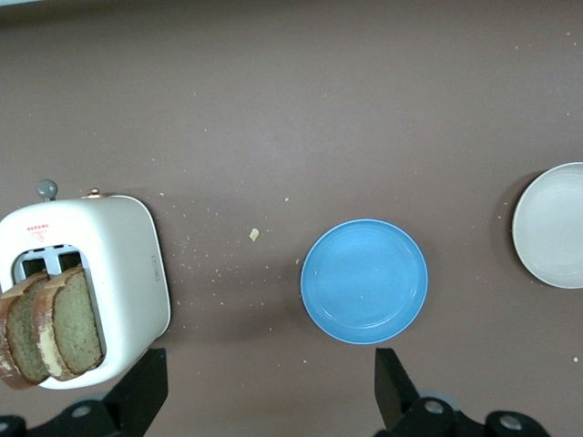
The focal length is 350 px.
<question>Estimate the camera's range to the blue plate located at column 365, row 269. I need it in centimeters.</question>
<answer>56.4 centimeters</answer>
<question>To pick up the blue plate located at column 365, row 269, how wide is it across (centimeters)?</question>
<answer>19.8 centimeters</answer>
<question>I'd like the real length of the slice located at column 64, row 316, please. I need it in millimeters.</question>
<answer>103 millimeters</answer>
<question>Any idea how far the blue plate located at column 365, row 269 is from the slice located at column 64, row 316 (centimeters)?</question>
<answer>40.6 centimeters</answer>
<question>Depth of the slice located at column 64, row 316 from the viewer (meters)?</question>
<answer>0.355 meters</answer>
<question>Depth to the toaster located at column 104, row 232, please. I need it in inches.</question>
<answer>16.1 inches</answer>
